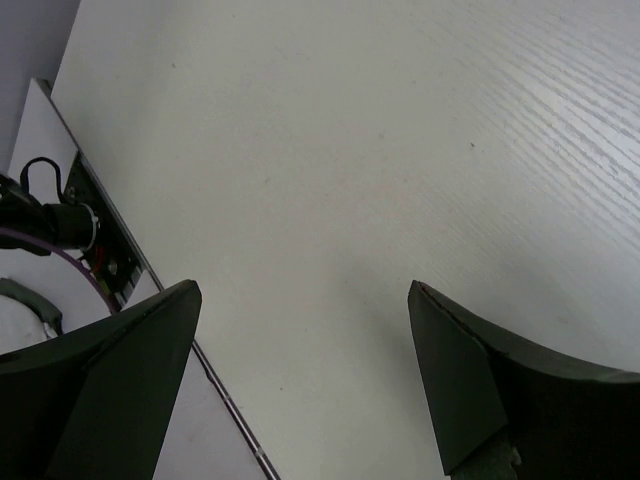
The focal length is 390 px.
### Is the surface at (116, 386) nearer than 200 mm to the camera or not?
Yes

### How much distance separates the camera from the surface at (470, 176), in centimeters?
26.8 cm

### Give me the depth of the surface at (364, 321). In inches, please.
12.6 in

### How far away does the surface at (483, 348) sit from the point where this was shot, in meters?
0.085 m

